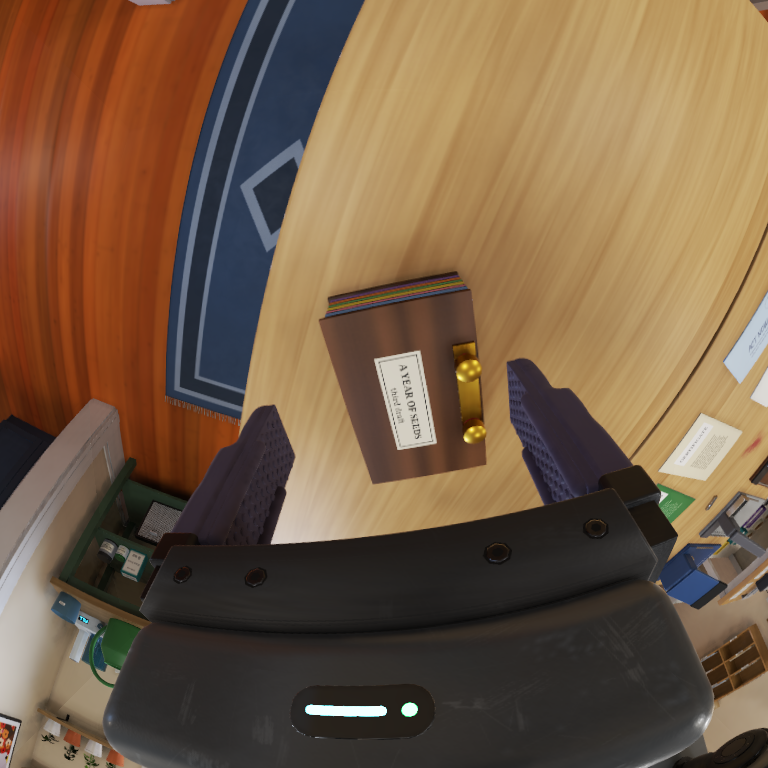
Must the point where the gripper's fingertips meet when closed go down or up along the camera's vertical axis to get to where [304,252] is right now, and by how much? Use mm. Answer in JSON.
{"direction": "up", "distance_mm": 150}

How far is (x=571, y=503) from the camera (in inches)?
2.38

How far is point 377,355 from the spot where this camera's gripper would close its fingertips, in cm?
21.2

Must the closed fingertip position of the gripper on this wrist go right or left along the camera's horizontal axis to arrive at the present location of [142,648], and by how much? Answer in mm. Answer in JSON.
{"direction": "left", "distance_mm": 47}

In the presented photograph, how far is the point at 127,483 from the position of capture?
1.627 metres

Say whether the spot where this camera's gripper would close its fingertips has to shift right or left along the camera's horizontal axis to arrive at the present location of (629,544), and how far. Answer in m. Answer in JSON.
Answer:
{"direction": "right", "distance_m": 0.036}

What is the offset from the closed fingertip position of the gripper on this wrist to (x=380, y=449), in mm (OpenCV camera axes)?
(-8, 63, 272)

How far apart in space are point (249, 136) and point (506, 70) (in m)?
1.015

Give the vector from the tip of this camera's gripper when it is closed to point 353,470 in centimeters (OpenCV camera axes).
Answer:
(-4.9, 11.5, 38.5)

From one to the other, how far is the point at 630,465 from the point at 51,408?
8.034 feet

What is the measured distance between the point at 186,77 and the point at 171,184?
15.50 inches

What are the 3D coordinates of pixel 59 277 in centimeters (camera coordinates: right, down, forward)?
(-142.9, -46.9, 117.0)

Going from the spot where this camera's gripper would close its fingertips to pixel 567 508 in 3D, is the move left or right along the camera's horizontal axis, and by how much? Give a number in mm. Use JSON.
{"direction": "right", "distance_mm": 29}

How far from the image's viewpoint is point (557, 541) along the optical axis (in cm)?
5.4

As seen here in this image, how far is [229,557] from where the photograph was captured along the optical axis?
0.065 metres

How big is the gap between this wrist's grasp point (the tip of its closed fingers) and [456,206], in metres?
0.283

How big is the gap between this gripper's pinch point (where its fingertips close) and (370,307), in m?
0.214

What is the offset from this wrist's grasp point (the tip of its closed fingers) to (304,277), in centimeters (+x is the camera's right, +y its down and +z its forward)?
(-9.0, -12.7, 23.5)

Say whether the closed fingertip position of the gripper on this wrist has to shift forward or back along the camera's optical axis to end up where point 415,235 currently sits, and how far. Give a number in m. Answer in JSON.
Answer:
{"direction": "forward", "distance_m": 0.212}

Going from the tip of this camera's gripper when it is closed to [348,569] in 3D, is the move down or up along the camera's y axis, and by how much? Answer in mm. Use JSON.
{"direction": "down", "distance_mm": 20}
